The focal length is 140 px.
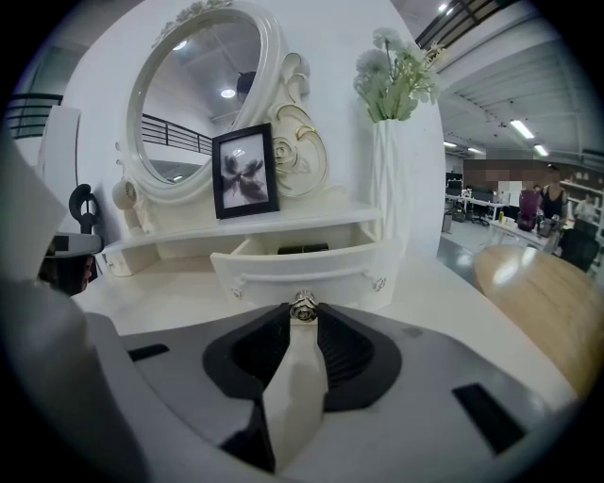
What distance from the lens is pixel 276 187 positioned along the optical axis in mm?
220

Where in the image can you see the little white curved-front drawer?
[302,267]

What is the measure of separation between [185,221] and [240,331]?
1.166ft

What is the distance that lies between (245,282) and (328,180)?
254 mm

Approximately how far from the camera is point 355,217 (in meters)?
0.157

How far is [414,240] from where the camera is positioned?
11.96 inches

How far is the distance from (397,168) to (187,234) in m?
0.312

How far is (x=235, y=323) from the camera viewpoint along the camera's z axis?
0.070m

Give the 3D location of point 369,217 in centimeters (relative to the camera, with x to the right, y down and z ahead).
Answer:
(7.7, -2.4, 15.9)

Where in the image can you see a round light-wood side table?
(543, 291)

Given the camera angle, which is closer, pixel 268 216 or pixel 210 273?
pixel 268 216

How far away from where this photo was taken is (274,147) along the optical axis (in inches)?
8.94

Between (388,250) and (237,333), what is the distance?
0.128 m

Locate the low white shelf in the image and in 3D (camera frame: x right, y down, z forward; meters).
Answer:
(311, 219), at (0.008, -0.020, 0.155)

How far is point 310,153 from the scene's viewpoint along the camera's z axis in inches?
9.57

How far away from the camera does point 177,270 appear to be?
10.11 inches

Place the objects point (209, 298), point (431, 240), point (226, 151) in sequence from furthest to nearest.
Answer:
point (431, 240) → point (226, 151) → point (209, 298)

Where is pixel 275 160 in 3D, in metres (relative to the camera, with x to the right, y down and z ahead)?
(-0.049, -0.128, 0.219)

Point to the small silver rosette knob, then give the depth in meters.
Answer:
[302,303], 0.111 meters

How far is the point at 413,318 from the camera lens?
0.113m

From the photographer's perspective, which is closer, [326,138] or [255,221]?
[255,221]
